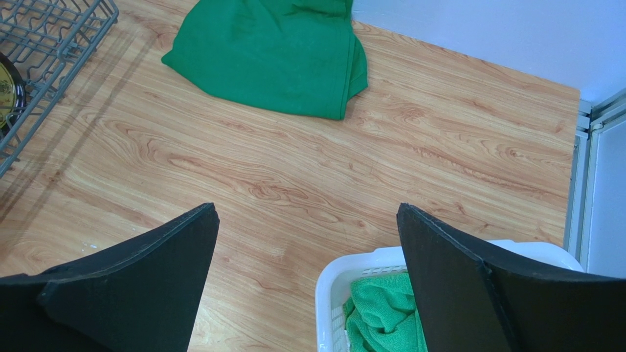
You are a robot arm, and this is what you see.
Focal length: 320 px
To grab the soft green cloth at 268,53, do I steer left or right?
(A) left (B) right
(A)
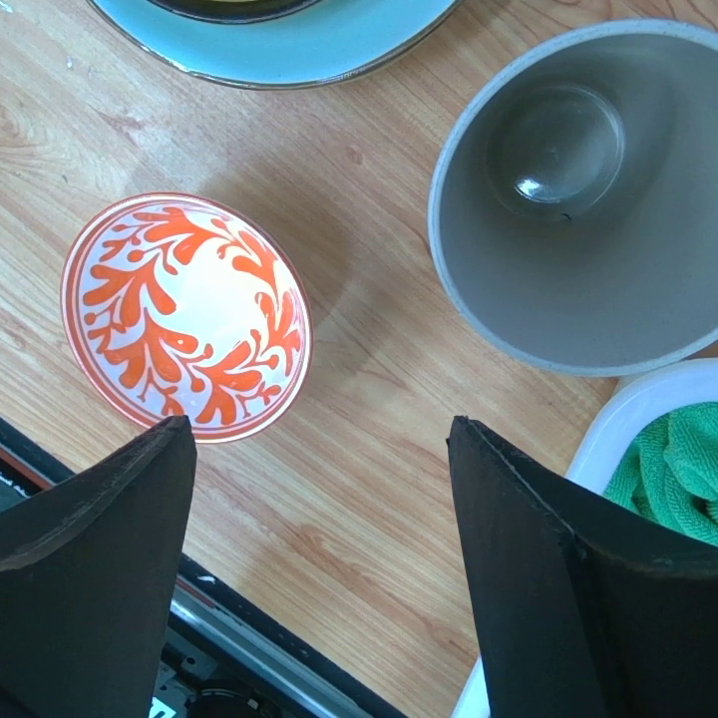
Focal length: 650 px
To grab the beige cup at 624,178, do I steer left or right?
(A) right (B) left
(A)
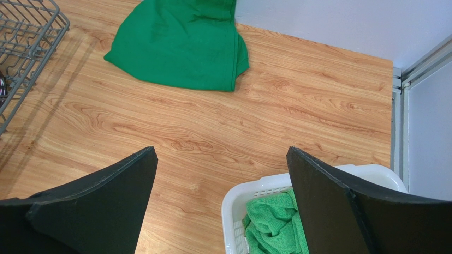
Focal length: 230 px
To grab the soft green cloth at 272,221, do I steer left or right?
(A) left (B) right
(B)
